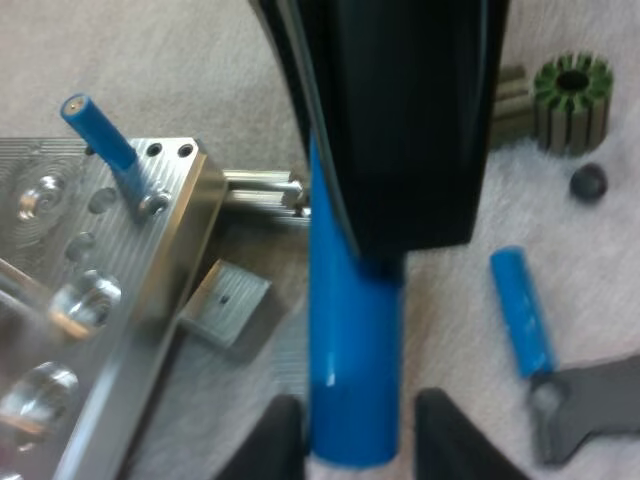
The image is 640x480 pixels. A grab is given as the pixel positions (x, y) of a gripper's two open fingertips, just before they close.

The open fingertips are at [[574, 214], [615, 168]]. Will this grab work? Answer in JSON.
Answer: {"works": true}

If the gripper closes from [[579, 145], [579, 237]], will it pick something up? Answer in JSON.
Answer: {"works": false, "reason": "blocked"}

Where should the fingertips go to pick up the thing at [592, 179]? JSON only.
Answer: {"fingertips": [[546, 186], [629, 191]]}

